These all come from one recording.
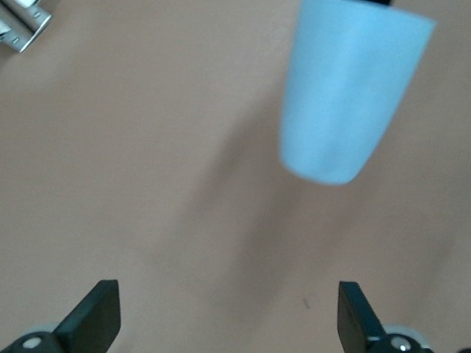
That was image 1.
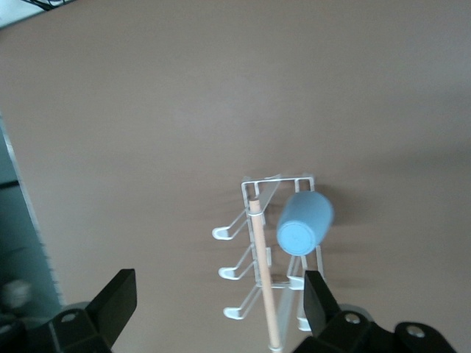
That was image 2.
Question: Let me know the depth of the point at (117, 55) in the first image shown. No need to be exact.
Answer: 0.65 metres, roughly.

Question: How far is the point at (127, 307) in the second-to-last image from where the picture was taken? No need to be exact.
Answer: The point at (127, 307) in the second-to-last image sits about 0.61 metres away.

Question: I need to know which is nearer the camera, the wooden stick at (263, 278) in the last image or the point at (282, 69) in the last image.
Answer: The wooden stick at (263, 278) in the last image is closest.

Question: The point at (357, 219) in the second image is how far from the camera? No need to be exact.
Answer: About 0.51 metres.

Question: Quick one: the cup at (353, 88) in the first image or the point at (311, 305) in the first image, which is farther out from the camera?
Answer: The point at (311, 305) in the first image lies farther out.

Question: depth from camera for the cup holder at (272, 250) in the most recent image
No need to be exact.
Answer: Roughly 0.58 metres from the viewpoint.

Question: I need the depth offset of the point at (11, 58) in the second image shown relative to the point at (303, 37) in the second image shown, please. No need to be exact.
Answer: by 0.19 metres

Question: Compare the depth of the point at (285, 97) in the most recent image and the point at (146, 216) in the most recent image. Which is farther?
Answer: The point at (146, 216) in the most recent image is farther.

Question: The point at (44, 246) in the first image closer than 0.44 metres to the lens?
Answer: no

